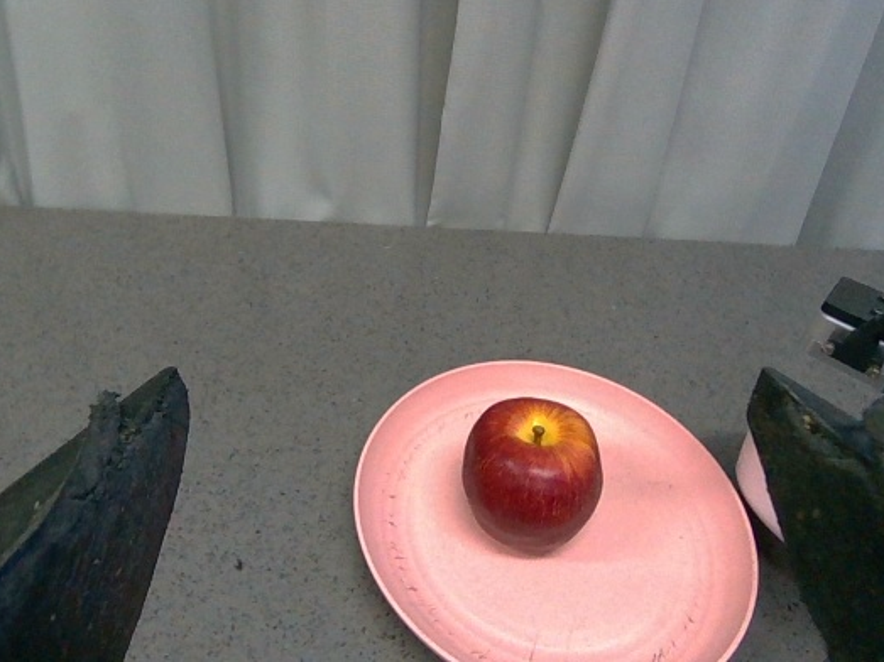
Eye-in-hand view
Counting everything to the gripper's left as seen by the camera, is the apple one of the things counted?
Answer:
no
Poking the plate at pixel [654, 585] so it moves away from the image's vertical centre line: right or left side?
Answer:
left
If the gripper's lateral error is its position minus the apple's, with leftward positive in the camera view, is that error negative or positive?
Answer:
positive
